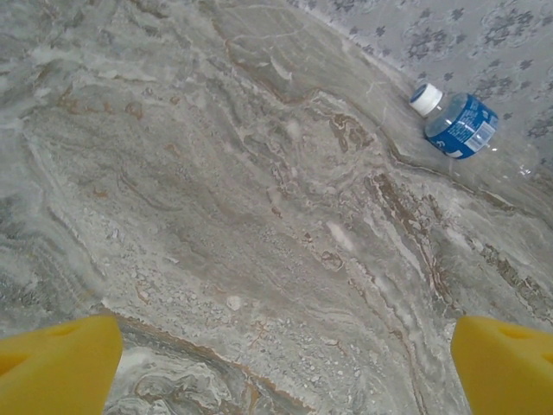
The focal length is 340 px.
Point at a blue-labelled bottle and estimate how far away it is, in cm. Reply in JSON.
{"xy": [460, 127], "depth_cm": 36.2}
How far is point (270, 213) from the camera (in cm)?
28.3
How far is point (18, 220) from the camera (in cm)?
20.7
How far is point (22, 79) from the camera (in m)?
0.237
